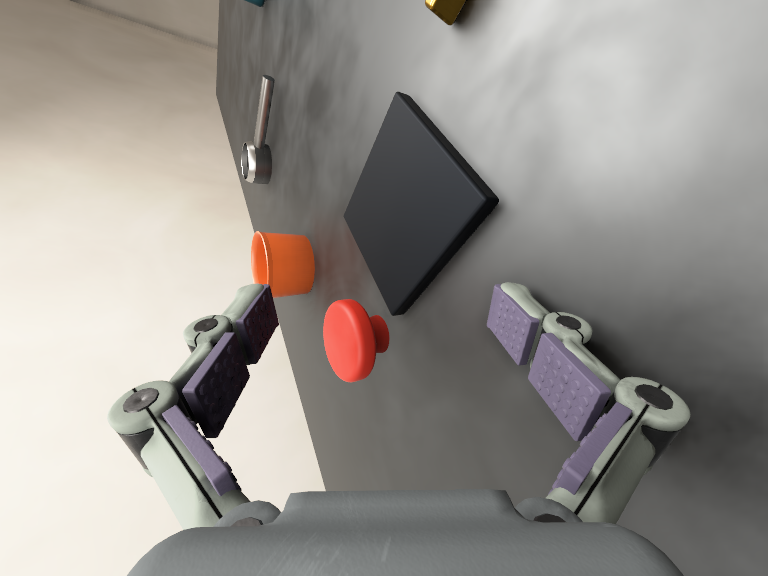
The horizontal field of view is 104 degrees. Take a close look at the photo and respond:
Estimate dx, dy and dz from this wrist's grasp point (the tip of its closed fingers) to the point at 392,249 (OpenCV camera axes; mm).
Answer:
(3, -32, 56)

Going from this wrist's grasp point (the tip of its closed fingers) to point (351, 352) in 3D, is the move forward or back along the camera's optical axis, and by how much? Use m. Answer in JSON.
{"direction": "forward", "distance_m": 0.022}

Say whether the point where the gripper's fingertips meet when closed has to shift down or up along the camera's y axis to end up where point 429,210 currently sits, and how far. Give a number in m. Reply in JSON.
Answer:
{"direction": "up", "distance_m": 0.049}

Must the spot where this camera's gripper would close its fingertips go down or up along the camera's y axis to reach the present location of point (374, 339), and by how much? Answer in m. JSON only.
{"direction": "down", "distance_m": 0.021}

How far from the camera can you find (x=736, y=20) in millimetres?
80

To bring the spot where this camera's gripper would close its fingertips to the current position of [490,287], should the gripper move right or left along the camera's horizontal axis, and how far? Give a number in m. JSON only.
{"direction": "right", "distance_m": 0.050}

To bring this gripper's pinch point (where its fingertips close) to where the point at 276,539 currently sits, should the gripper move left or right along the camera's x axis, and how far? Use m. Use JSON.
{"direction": "left", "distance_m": 0.017}

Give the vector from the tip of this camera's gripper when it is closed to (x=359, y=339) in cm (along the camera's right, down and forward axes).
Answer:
(-1.5, 2.0, 1.6)

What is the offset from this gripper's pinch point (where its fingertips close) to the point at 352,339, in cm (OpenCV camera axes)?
(-1.9, 2.1, 2.0)

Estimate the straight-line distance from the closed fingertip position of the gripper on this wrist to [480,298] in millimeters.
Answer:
49

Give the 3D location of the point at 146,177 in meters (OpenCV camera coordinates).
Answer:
(-0.868, -0.404, 1.100)

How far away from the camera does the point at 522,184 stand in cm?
13.2

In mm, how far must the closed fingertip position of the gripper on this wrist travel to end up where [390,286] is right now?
62

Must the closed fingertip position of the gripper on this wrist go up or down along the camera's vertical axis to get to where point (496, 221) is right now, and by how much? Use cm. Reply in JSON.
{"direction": "up", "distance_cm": 3.8}

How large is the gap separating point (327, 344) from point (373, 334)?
0.04 m

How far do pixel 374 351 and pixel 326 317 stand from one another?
4.2 cm

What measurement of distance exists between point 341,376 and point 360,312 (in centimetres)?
4.1

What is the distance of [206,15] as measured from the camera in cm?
185.0

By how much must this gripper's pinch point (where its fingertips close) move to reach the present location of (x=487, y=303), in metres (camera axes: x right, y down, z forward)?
(0.050, 0.001, 0.011)

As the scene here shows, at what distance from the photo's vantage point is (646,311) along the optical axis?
0.329 ft
